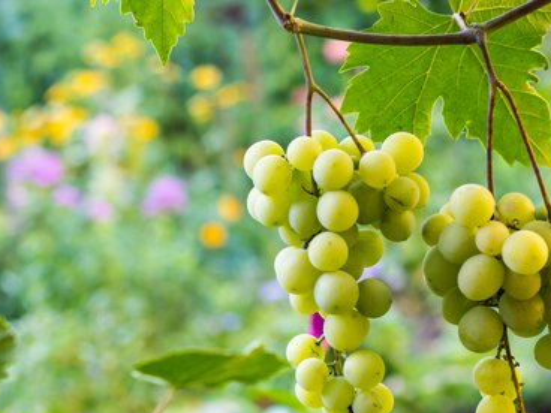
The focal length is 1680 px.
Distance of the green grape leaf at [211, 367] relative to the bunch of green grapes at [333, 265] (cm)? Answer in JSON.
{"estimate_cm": 18.8}

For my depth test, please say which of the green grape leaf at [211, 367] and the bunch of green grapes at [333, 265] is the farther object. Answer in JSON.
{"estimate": "green grape leaf"}

